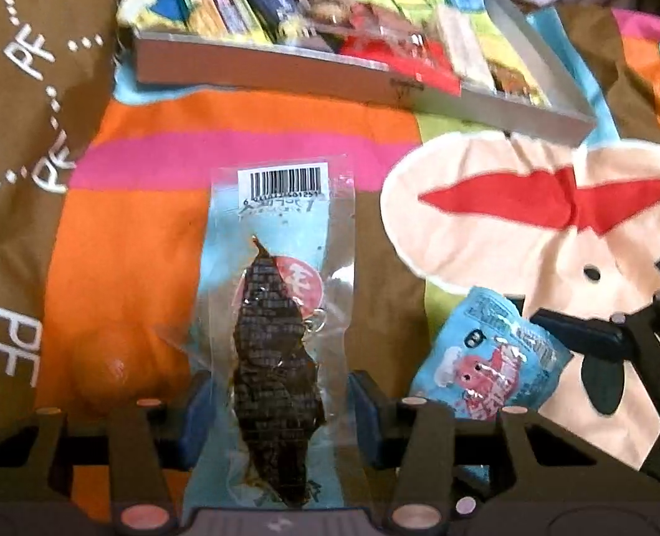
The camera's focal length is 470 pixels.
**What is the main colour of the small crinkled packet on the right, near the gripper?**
Light blue

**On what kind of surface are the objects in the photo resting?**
The objects are resting on a colourful printed cloth.

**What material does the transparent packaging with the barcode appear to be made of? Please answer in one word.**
Plastic

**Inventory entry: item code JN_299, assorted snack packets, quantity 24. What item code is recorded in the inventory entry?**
The item code recorded in the entry is JN_299.

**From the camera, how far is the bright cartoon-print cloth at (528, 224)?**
28.4 centimetres from the camera.

